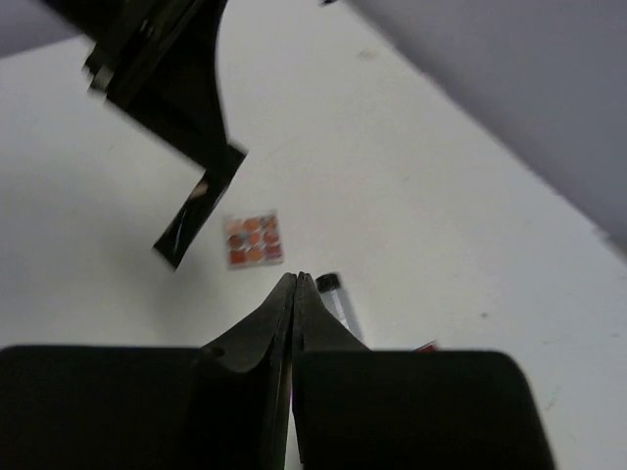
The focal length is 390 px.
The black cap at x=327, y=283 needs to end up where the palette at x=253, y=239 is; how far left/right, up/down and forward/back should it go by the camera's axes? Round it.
left 9 cm; up 5 cm; forward 5 cm
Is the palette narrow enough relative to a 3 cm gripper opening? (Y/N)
N
